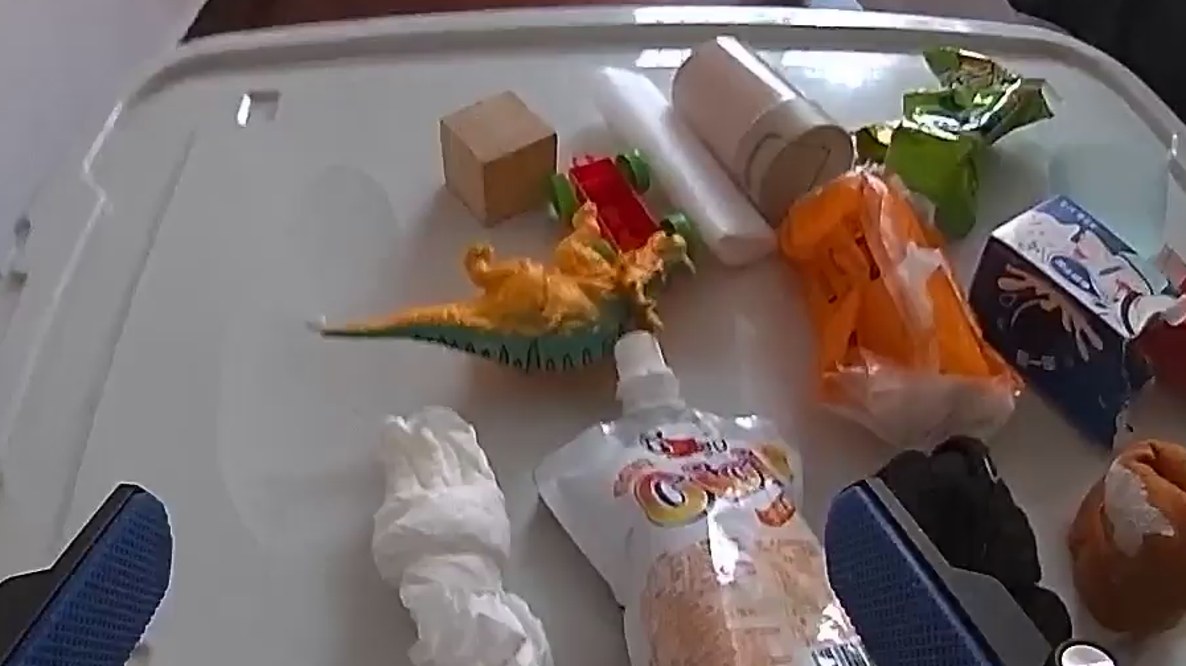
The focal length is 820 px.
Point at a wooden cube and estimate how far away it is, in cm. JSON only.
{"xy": [497, 148], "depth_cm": 31.3}
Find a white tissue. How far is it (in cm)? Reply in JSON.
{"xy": [439, 542], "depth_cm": 19.7}
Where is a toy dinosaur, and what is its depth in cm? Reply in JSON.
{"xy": [534, 315], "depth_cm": 25.5}
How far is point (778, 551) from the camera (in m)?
0.17
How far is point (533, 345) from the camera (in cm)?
25.7
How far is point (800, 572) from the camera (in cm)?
16.9
